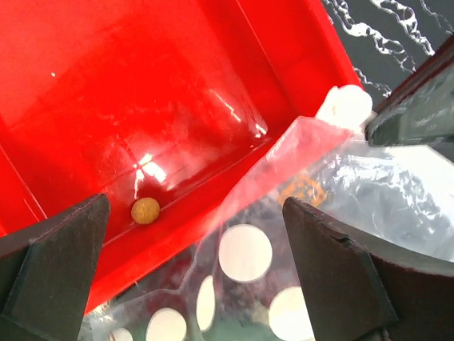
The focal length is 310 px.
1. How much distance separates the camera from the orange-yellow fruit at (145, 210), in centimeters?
25.9cm
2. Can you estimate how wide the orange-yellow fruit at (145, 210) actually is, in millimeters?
23mm
